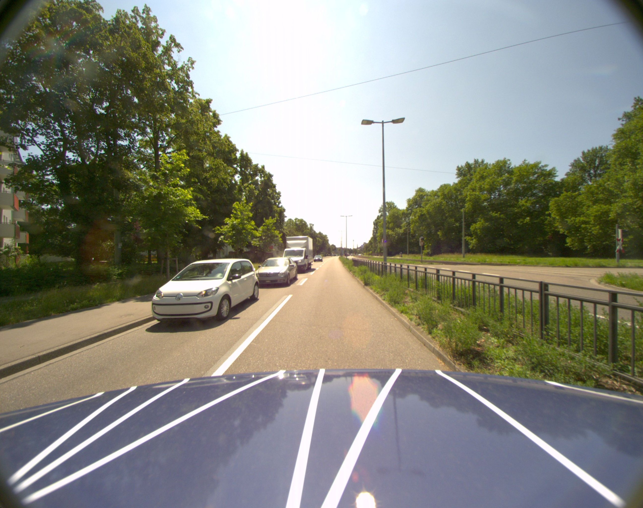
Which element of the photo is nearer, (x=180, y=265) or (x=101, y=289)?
(x=101, y=289)

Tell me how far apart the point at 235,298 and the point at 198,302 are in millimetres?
1115

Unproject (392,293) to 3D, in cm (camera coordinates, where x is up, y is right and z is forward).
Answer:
(-114, 216, 705)

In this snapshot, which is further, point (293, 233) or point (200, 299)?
point (293, 233)

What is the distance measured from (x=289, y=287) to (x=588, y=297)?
11.9 metres

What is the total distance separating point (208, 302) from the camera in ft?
17.3

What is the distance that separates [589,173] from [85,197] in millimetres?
102674

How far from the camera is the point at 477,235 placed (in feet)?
174

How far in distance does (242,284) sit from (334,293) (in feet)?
13.2

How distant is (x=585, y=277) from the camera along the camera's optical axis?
1294 centimetres

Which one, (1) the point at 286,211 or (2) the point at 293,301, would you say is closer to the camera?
(2) the point at 293,301

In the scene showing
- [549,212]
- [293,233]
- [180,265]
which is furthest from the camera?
[293,233]

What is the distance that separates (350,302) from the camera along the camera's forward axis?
7.72 meters

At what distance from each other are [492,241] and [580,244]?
17435mm

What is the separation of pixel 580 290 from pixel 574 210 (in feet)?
130

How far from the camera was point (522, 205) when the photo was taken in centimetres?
4819

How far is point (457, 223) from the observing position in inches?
2298

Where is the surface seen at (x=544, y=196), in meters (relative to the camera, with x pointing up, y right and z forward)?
(14.49, 53.26, 54.17)

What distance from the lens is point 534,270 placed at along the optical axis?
1752 cm

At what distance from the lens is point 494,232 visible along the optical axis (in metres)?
54.2

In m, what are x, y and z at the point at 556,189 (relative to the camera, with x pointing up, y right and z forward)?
(15.45, 53.94, 52.05)

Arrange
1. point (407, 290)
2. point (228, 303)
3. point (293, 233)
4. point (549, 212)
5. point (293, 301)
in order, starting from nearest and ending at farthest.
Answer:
point (228, 303), point (407, 290), point (293, 301), point (549, 212), point (293, 233)

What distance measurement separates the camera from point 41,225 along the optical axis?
1568 inches
